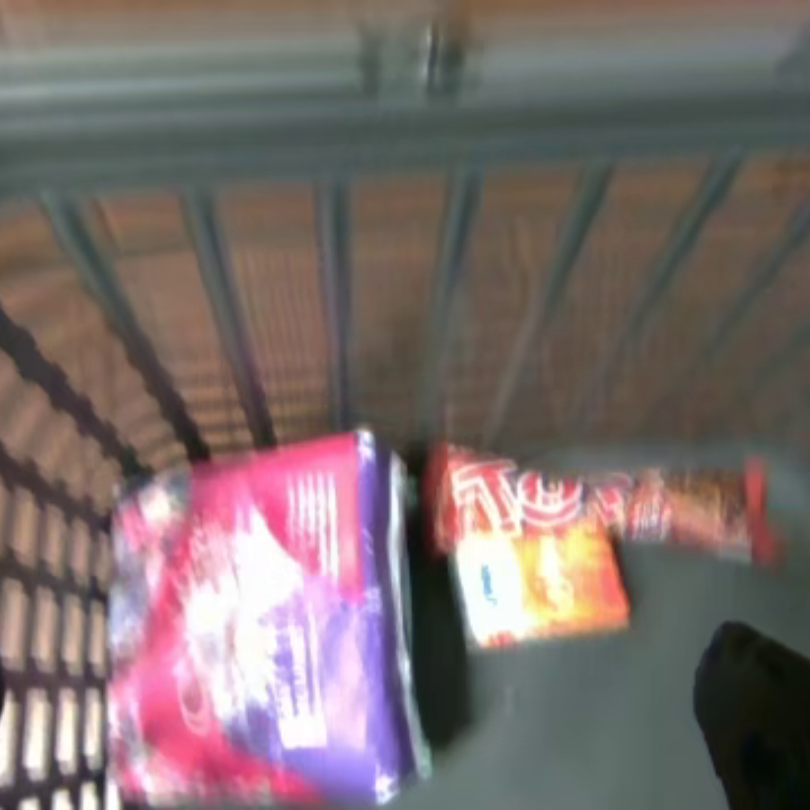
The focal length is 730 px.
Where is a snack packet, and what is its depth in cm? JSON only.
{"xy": [262, 700], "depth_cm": 27.2}
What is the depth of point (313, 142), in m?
0.173
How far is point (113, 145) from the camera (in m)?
0.169
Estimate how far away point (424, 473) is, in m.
0.361
